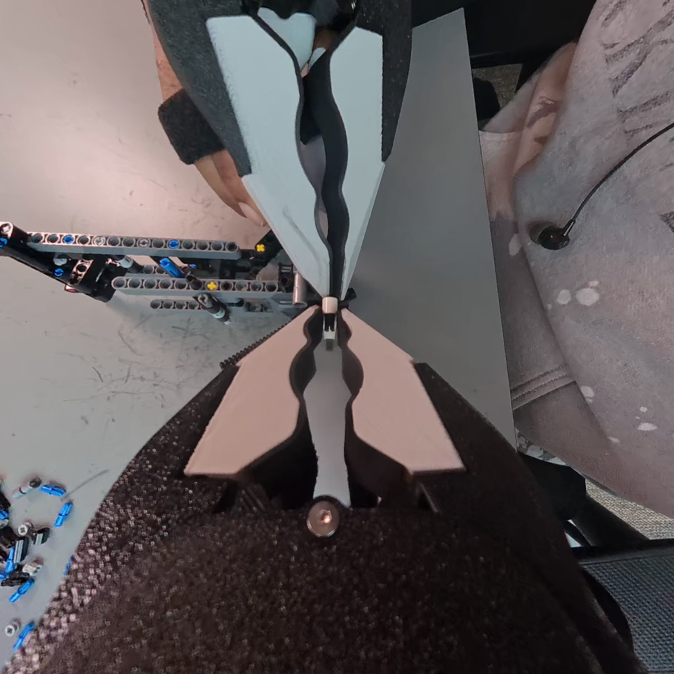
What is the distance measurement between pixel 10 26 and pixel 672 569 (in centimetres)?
71.8

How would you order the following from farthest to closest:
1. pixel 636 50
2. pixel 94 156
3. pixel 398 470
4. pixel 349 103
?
pixel 94 156 > pixel 636 50 > pixel 349 103 > pixel 398 470

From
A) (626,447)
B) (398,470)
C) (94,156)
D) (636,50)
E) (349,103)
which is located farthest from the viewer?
(94,156)

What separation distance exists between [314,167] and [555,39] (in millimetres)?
330

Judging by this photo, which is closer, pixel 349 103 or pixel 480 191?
pixel 349 103

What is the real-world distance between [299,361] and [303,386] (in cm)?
1.3

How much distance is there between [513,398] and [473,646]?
0.21 metres

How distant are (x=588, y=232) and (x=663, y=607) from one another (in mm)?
311

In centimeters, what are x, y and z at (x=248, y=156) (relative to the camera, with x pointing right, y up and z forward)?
(-3.1, 6.3, 10.0)

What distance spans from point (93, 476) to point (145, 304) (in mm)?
135

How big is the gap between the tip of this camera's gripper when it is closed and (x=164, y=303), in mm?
129

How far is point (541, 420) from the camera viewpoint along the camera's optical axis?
0.677ft

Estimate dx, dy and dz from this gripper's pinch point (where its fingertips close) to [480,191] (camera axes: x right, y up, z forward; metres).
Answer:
(0.104, 0.091, 0.051)

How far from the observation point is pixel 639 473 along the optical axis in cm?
17.0

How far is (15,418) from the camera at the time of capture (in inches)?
8.73

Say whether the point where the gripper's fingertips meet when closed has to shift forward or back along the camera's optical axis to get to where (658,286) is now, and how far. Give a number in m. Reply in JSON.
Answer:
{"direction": "back", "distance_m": 0.019}

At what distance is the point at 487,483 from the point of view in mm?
61

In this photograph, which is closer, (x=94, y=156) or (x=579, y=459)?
(x=579, y=459)

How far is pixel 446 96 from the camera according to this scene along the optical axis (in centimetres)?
21.0

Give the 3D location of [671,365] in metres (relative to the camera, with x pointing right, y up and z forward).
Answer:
(0.162, -0.014, 0.137)

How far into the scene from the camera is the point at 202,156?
11.7 cm

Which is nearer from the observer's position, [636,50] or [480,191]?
[636,50]

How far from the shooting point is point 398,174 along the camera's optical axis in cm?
21.0

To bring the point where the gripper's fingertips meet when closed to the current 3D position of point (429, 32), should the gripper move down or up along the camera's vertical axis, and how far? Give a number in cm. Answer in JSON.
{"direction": "up", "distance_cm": 21.6}

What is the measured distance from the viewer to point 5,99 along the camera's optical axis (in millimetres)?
241

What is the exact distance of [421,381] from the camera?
0.09m

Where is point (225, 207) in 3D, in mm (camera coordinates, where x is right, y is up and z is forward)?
(-86, 100, 219)
